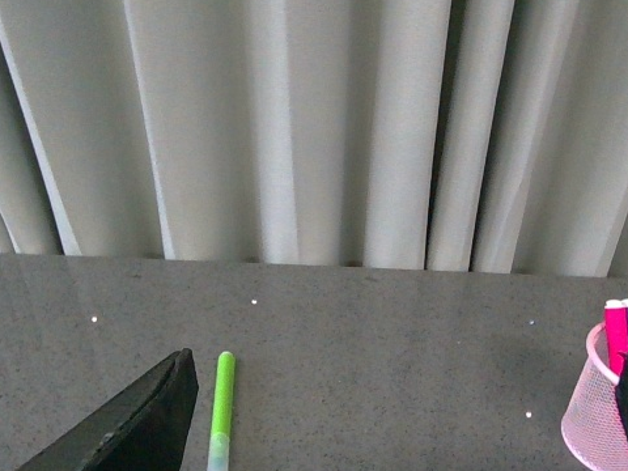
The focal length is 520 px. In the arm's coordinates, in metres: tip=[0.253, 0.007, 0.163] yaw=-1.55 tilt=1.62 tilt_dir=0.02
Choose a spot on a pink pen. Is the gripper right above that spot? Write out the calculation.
Pink pen: pixel (614, 308)
Where the gripper would land: below the picture
Error right in the picture ≈ 0.195 m
Error up in the picture ≈ 0.256 m
Picture right, in the arm's axes = (cos(yaw), sin(yaw)) = (cos(-1.55), sin(-1.55)) = (0.021, -1.000)
Picture up, in the arm's axes = (-sin(yaw), cos(yaw)) = (1.000, 0.021)
Move = error right * picture right + error up * picture up = 0.195 * (0.021, -1.000) + 0.256 * (1.000, 0.021) = (0.260, -0.190) m
Target = tip + move = (0.253, 0.007) + (0.260, -0.190) = (0.513, -0.183) m
Distance to move = sqrt(0.260^2 + (-0.190)^2) = 0.322 m
Lined up (within 0.02 m)? 0.322 >= 0.02, so no
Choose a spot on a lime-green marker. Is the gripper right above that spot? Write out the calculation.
Lime-green marker: pixel (221, 406)
Where the gripper would land: below the picture
Error right in the picture ≈ -0.112 m
Error up in the picture ≈ 0.255 m
Picture right, in the arm's axes = (cos(yaw), sin(yaw)) = (cos(-1.55), sin(-1.55)) = (0.021, -1.000)
Picture up, in the arm's axes = (-sin(yaw), cos(yaw)) = (1.000, 0.021)
Move = error right * picture right + error up * picture up = -0.112 * (0.021, -1.000) + 0.255 * (1.000, 0.021) = (0.253, 0.117) m
Target = tip + move = (0.253, 0.007) + (0.253, 0.117) = (0.506, 0.124) m
Distance to move = sqrt(0.253^2 + 0.117^2) = 0.279 m
Lined up (within 0.02 m)? 0.279 >= 0.02, so no
